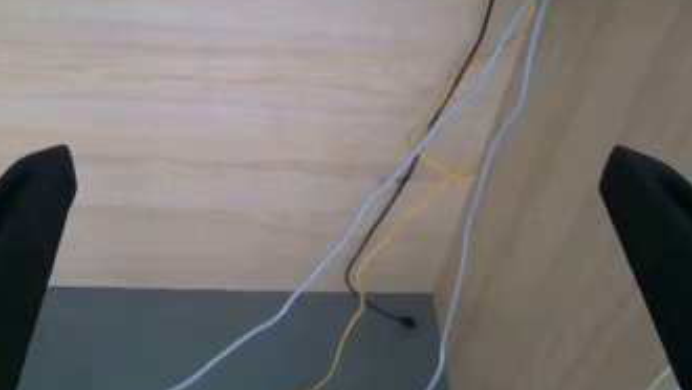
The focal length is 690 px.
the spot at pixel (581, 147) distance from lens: 83 cm
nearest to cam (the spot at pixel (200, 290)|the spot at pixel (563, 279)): The spot at pixel (563, 279)
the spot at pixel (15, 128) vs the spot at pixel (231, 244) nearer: The spot at pixel (15, 128)
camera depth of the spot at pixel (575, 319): 83 cm
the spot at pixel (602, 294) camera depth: 78 cm
